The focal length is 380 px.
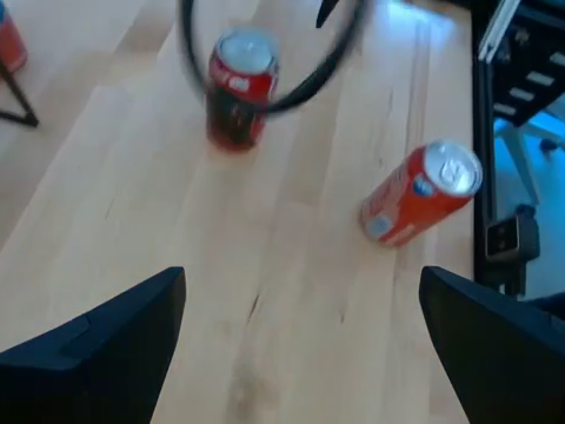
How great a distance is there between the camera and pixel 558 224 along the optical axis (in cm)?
160.5

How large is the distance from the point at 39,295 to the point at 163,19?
366mm

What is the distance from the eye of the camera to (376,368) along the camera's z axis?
14.46 inches

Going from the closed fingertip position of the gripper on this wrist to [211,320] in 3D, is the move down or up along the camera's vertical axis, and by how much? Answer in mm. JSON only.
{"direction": "down", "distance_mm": 81}

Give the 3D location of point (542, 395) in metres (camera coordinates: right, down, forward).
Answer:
(0.044, 0.031, 0.066)

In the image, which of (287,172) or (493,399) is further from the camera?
(287,172)

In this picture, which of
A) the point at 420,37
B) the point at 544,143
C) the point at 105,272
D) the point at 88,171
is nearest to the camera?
the point at 105,272

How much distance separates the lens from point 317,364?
1.169ft

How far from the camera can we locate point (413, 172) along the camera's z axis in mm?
330

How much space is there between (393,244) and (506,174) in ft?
4.927

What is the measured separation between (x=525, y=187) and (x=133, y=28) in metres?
1.657

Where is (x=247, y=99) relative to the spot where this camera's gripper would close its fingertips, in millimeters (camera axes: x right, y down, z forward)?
(-37, -122, 237)

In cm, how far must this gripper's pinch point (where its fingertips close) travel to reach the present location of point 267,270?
27.6

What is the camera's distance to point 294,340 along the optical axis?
360 mm

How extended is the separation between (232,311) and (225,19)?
0.386 m

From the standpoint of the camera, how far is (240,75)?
12.97 inches

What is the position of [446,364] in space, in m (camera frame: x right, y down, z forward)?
(0.040, 0.037, 0.094)

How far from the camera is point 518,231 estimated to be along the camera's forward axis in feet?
1.314

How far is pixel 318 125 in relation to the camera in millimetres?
471

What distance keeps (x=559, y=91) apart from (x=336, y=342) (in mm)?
670

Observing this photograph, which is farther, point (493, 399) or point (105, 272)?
point (105, 272)

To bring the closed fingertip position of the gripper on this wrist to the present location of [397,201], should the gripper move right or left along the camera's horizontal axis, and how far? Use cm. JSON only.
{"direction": "right", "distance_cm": 10.1}

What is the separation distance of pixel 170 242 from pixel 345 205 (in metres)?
0.195

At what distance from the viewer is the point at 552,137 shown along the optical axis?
121.8cm

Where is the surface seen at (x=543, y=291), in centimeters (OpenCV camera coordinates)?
(97.0, 29.7, 145.4)

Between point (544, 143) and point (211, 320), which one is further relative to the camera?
point (544, 143)

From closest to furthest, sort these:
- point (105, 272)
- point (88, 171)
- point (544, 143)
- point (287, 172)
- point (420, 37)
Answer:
point (105, 272) → point (88, 171) → point (287, 172) → point (420, 37) → point (544, 143)
